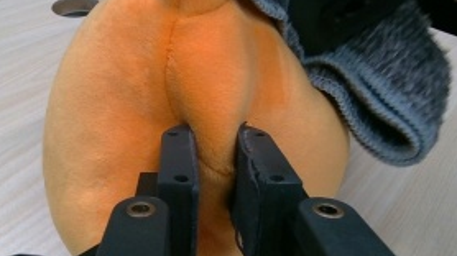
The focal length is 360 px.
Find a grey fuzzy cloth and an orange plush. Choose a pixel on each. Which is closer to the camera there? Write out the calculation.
Grey fuzzy cloth: at (383, 76), depth ≈ 12.3 cm
Orange plush: at (178, 58), depth ≈ 9.8 cm
Depths: 9.8 < 12.3
Closer: orange plush
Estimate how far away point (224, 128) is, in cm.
9.4
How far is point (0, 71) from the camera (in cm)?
28.0
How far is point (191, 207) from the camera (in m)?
0.075
